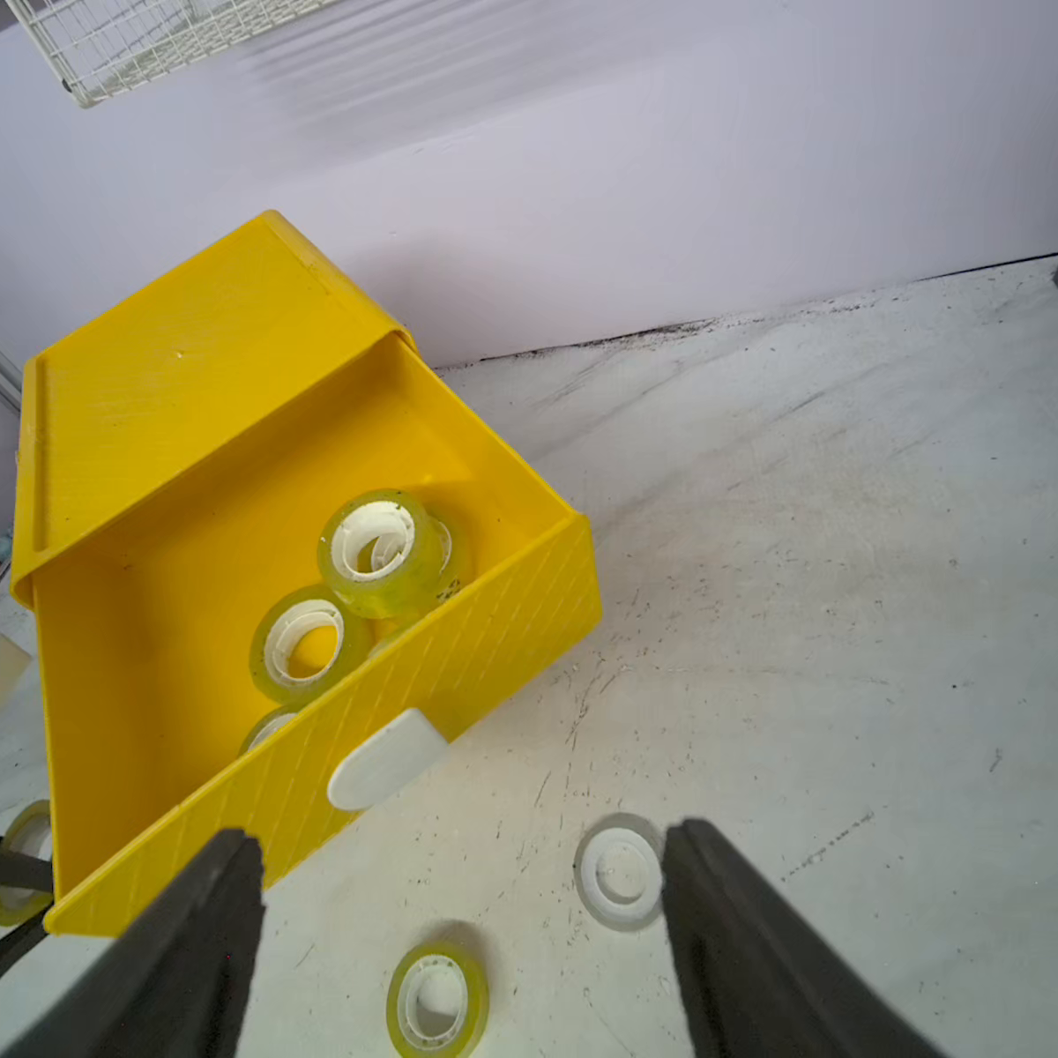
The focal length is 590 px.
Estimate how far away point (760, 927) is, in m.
0.071
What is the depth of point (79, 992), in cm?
6.4
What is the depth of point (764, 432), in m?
0.440
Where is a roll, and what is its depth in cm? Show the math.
Position in the image: (440, 989)
Edges: (387, 999), (488, 999)
Size in pixels = 488 - 387 = 101 px
True size ≈ 5.0 cm
Distance = focal length × true size / size in pixels = 590 × 5.0 / 101 = 29.2 cm
